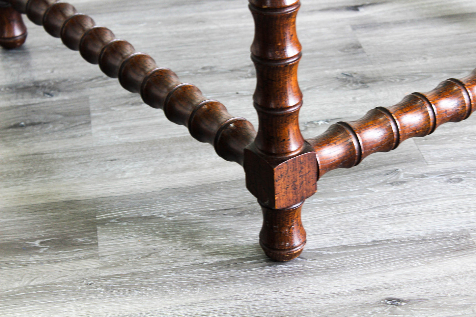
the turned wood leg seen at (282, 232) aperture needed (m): 0.042
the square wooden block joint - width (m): 0.044
